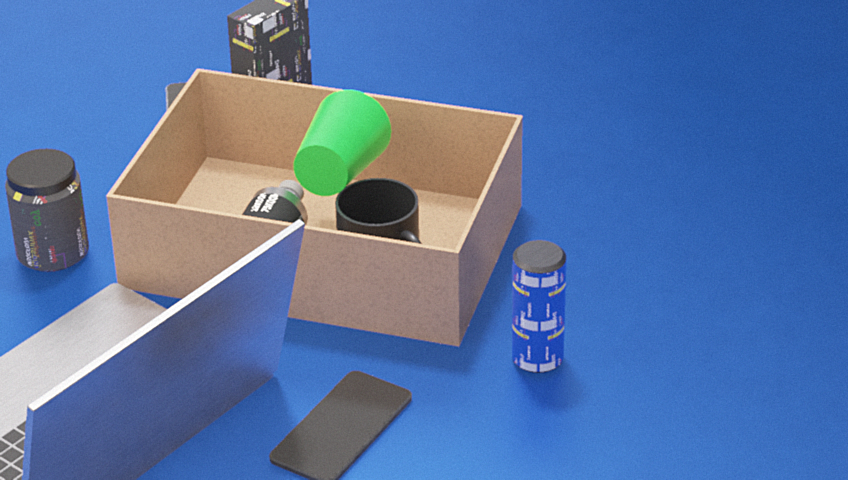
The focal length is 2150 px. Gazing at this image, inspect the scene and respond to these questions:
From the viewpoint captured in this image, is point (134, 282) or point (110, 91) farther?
point (110, 91)

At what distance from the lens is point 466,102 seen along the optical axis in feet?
8.51

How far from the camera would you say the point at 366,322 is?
2.23m

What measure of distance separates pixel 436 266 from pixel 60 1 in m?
0.87

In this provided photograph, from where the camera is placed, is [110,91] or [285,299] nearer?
[285,299]

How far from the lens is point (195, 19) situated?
9.066 ft

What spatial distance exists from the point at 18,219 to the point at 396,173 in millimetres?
429

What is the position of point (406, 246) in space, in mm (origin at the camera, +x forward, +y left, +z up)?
(2161, 18, -7)

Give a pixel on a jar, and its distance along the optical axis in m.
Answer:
(46,210), 2.278 m

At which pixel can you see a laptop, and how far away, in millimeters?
(143,371), 1941 millimeters

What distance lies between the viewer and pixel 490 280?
90.85 inches

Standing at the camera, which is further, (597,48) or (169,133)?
(597,48)

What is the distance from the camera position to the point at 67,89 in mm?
2632

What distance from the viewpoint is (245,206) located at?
2421mm

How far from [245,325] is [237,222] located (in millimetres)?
181

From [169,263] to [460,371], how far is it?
0.33 m

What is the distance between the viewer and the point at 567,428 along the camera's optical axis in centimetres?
211.2

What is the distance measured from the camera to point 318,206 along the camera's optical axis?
241.8cm

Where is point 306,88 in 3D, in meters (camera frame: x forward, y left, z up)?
(2.404, 0.131, 0.169)
